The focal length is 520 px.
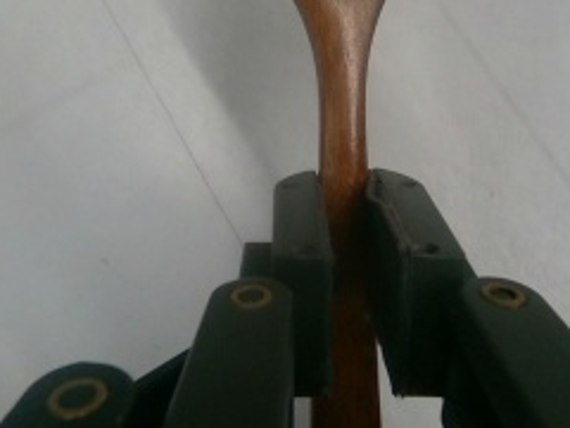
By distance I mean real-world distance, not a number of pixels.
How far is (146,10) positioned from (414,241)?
0.133m

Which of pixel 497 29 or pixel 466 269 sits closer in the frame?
pixel 466 269

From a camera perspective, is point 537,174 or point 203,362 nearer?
point 203,362

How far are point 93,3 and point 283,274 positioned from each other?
0.138 metres

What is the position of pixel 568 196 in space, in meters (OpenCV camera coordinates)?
(0.086, -0.005, 0.154)

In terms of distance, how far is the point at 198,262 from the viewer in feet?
0.512

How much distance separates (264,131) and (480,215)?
7.0cm

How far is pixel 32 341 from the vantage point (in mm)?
155

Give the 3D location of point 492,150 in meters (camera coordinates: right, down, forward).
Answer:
(0.064, -0.020, 0.156)

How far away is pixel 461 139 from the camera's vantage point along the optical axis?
6.19 inches

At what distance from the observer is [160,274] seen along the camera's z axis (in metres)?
0.156

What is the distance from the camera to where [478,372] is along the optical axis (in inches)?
2.42

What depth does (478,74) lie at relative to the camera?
6.28 inches

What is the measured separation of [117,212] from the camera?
0.159 metres

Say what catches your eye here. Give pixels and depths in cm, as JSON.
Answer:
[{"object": "wooden spoon", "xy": [340, 43], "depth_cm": 9.0}]

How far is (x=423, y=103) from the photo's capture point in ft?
0.522

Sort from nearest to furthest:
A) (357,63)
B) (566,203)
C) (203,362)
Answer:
(203,362), (357,63), (566,203)

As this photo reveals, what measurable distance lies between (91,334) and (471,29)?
0.150 m
